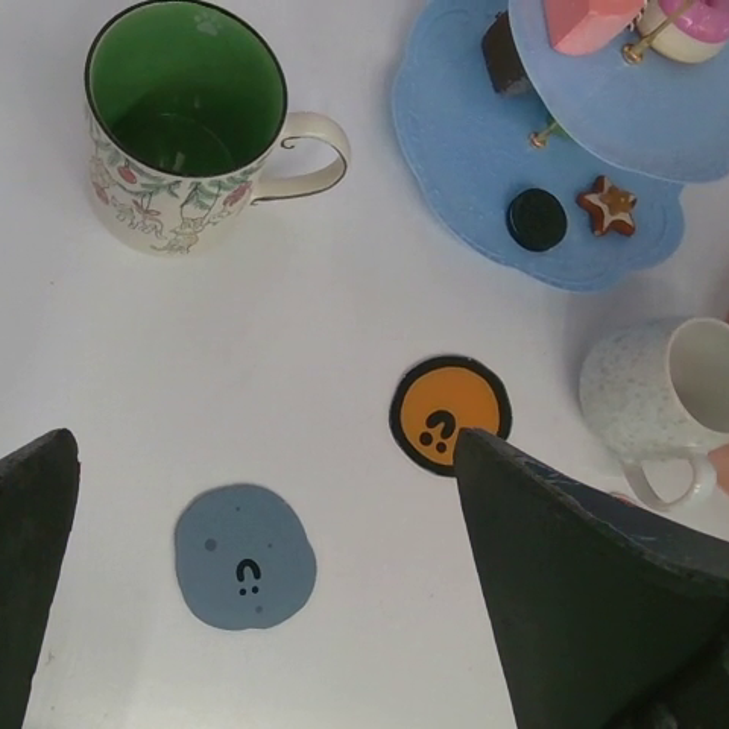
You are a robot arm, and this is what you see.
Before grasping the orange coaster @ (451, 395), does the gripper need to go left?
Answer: no
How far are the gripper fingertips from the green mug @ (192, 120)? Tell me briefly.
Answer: The gap is 32.8 centimeters.
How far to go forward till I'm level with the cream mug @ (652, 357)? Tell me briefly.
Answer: I'd say 17.8 centimeters.
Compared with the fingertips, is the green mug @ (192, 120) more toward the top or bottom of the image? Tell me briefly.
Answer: The green mug @ (192, 120) is closer to the top edge than the fingertips.
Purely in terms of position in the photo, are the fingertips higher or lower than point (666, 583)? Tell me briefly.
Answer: In the photo, the fingertips appear higher than point (666, 583).
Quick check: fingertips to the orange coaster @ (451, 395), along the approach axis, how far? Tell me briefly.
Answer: I'd say 18.8 centimeters.
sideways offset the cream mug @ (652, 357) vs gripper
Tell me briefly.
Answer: Probably 23.7 centimeters to the right.
